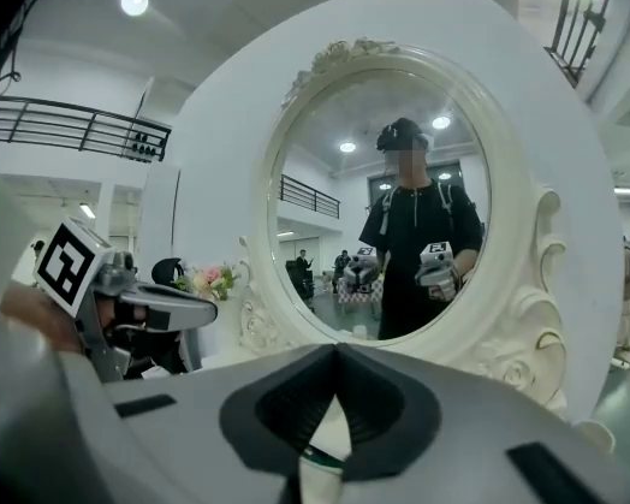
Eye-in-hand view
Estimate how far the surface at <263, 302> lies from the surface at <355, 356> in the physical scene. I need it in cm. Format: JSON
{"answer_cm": 35.4}
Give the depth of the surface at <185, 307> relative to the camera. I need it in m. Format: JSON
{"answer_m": 0.161}
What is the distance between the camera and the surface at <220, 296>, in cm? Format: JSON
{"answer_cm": 51.4}
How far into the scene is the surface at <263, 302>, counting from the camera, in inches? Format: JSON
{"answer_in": 15.9}
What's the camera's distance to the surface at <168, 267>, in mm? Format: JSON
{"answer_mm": 919}
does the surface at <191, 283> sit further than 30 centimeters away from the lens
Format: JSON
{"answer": true}
